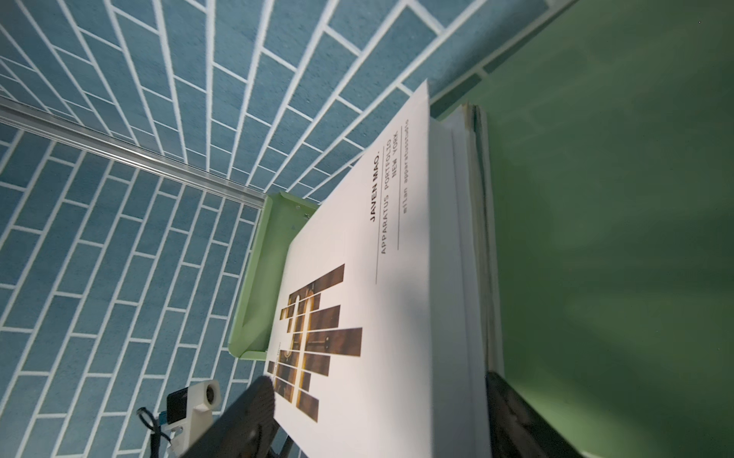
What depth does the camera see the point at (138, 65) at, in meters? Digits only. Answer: 0.310
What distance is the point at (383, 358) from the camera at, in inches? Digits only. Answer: 4.4
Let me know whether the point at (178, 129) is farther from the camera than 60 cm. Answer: no
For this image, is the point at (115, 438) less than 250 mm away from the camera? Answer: no
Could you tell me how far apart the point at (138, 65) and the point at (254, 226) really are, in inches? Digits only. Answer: 15.2
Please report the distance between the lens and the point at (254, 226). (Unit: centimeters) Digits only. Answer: 65.8
